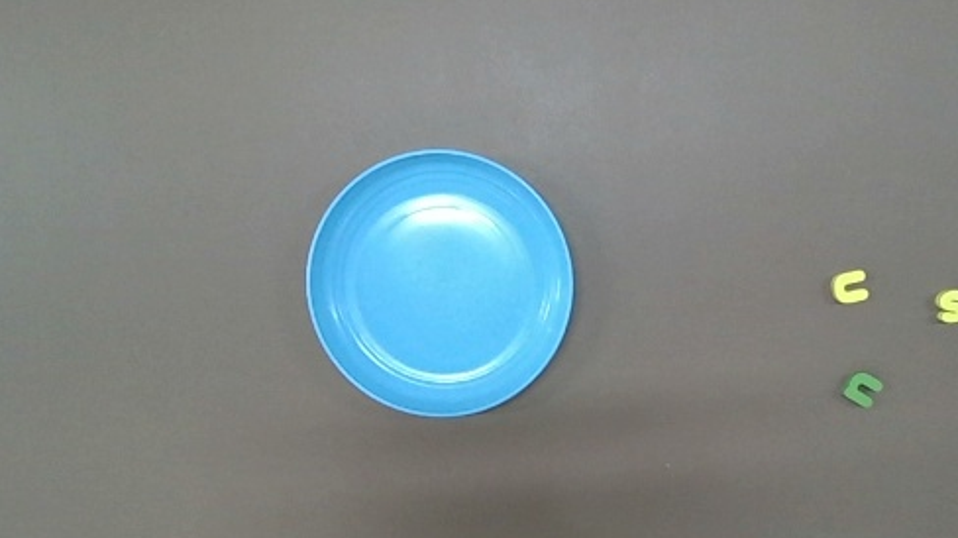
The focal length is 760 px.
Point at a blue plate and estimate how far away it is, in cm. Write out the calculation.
Position in the image: (436, 275)
Edges: (307, 282), (572, 282)
Size in pixels = 572 - 307 = 265 px
Real size ≈ 19.7 cm
Depth = focal length · real size / size in pixels = 760 · 19.7 / 265 = 56.5 cm
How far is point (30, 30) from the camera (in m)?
0.574
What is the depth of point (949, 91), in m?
0.557
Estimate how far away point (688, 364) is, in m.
0.585
